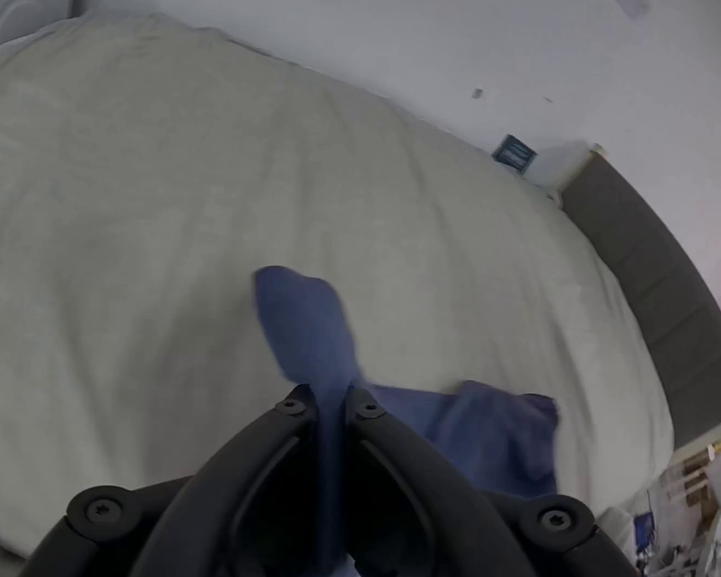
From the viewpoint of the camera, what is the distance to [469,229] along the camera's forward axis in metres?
0.567

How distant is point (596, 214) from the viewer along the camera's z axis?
96.7 centimetres

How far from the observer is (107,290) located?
0.683 feet

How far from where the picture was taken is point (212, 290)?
0.860ft

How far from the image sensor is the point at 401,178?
0.555m

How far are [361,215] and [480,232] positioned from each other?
28.6 cm

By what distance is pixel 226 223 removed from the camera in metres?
0.308

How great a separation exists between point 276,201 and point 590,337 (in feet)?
2.301

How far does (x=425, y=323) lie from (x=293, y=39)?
1006 millimetres

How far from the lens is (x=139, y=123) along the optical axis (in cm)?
31.9

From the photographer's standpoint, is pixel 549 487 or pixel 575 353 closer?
pixel 549 487

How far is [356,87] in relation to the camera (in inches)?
33.94

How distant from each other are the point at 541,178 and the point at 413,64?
0.785 m

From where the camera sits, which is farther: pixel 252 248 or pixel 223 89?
pixel 223 89

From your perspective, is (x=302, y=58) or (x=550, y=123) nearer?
(x=302, y=58)

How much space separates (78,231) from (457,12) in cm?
116.2

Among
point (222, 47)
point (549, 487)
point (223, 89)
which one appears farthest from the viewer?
point (222, 47)

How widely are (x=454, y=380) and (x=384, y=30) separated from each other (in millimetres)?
1039

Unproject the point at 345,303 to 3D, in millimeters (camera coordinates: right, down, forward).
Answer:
(-16, 16, 330)

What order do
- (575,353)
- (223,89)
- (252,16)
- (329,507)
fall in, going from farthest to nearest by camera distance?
(252,16)
(575,353)
(223,89)
(329,507)

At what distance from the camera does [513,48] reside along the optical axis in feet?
2.626

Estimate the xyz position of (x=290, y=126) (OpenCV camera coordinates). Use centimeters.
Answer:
(-12.1, -28.1, 48.6)

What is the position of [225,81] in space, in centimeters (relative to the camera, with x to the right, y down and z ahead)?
(-27.0, -41.1, 49.2)
